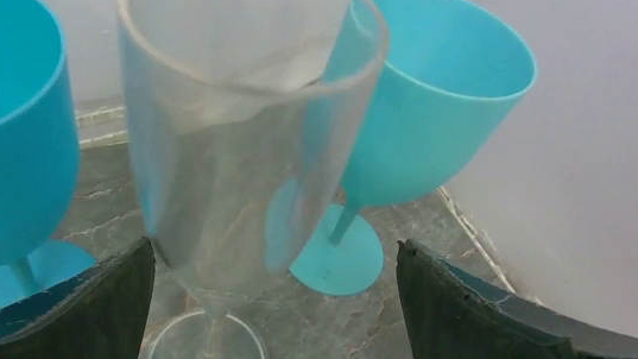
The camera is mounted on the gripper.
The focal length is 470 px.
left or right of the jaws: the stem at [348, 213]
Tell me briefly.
Right.
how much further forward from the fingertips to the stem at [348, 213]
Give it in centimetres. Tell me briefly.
9.4 centimeters forward.
